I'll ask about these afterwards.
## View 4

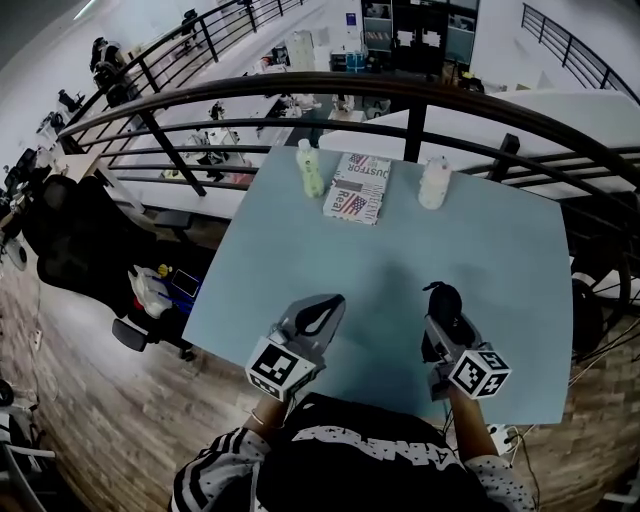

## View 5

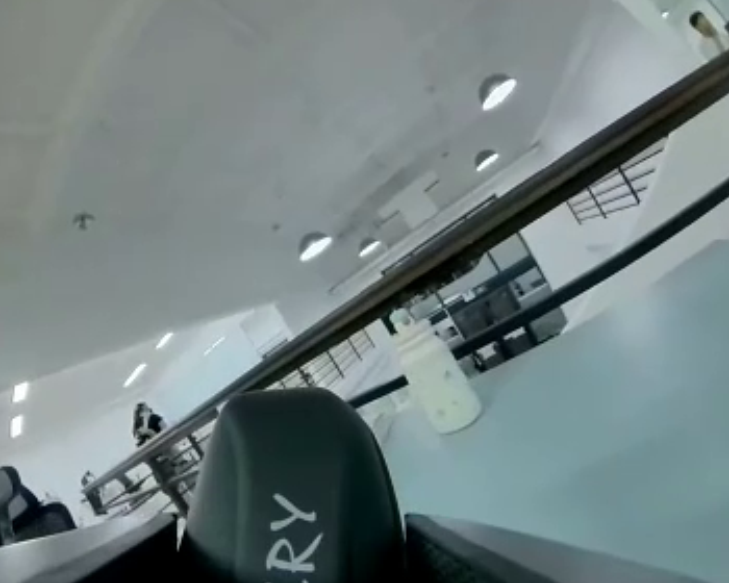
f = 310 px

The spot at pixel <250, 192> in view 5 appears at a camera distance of 14.3 ft.
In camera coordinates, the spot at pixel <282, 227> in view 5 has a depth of 18.0 ft.
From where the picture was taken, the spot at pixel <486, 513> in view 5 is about 0.8 ft away.
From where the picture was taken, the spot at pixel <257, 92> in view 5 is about 10.6 ft away.
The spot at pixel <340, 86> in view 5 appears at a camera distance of 13.2 ft.
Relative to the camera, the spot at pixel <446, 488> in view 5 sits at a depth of 1.1 ft.
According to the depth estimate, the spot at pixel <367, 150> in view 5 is 18.5 ft from the camera.
